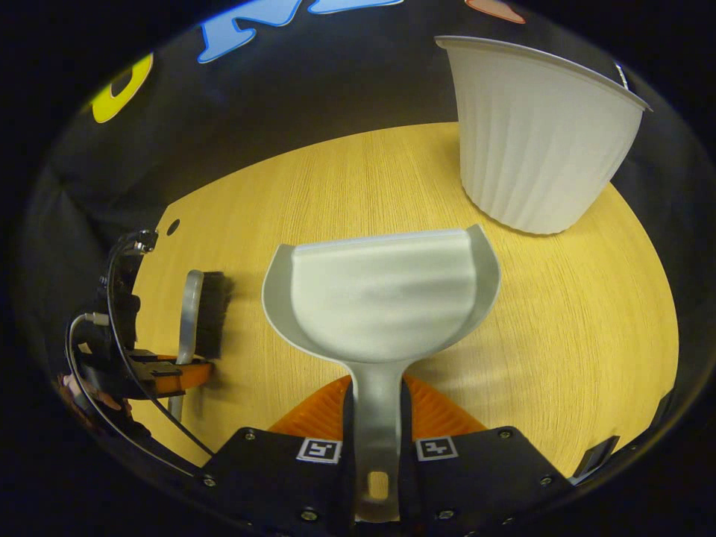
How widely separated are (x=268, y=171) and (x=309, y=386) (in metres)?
0.422

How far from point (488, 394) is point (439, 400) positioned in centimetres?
11.0

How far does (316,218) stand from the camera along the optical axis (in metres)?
0.316

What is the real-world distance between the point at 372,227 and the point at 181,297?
12.49 inches

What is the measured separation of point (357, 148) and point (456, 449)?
0.453 m

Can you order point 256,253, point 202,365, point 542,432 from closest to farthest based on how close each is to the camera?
point 542,432, point 202,365, point 256,253

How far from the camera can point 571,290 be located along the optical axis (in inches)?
7.38

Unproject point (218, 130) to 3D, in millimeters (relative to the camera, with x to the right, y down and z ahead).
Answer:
(-286, -331, 365)

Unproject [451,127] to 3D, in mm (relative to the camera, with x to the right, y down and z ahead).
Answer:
(169, -305, 368)

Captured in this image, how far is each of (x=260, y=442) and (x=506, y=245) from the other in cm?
28.2

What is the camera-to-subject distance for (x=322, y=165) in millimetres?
381

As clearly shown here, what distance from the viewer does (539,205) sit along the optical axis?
176 millimetres

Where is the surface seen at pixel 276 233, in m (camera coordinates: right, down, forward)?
(-0.111, -0.057, 0.322)

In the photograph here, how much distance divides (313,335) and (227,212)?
339 mm

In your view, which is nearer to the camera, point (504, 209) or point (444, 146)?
point (504, 209)

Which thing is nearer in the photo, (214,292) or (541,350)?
(541,350)

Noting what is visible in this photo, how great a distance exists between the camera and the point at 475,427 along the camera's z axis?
0.242 feet

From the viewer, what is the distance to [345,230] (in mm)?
295

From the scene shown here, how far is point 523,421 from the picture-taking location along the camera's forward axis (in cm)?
14.0

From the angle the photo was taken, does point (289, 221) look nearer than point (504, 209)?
No

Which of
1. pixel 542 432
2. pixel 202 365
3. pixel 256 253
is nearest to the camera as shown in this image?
pixel 542 432

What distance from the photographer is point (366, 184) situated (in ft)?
1.084

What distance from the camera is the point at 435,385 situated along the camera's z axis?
0.599ft
